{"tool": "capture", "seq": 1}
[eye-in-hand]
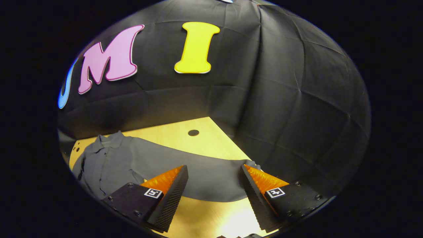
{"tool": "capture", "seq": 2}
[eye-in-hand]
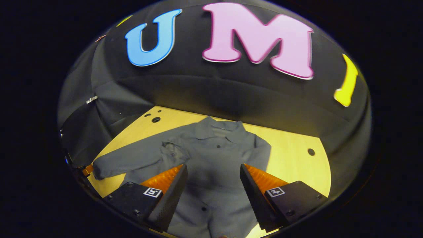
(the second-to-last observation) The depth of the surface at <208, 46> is 13.2 in.
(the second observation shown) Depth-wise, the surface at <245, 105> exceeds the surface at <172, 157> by 3.7 in.
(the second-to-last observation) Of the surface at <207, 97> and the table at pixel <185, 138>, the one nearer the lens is the table at pixel <185, 138>.
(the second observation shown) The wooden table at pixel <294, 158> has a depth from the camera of 13.0 in.
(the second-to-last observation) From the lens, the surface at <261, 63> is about 17.0 in away.
